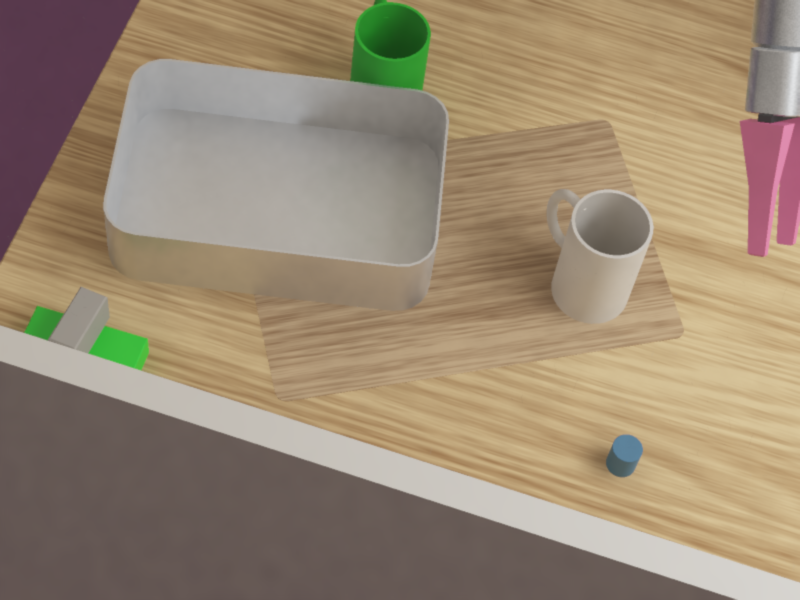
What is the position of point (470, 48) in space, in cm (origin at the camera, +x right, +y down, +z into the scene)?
(7.2, -25.8, 175.1)

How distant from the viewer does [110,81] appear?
1.691 metres

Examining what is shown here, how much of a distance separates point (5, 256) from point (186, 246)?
0.184 metres

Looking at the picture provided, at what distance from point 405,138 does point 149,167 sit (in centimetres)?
25.1

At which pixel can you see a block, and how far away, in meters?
(82, 321), 1.474 meters

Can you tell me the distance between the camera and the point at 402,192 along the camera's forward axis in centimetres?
164.6

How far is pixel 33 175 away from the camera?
2708mm

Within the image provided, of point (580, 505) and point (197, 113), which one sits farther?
point (197, 113)

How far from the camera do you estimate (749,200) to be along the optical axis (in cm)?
130.4

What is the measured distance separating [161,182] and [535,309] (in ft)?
1.231

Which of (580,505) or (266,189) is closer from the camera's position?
(580,505)

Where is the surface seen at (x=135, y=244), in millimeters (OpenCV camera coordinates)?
(-235, -49, 1522)

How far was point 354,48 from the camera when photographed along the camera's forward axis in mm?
1619

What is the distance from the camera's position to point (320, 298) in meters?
1.573

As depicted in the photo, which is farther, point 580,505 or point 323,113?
point 323,113

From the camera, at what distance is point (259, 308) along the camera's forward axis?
157.0 cm

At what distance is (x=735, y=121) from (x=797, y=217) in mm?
390

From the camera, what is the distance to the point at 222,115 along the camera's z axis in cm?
167.6
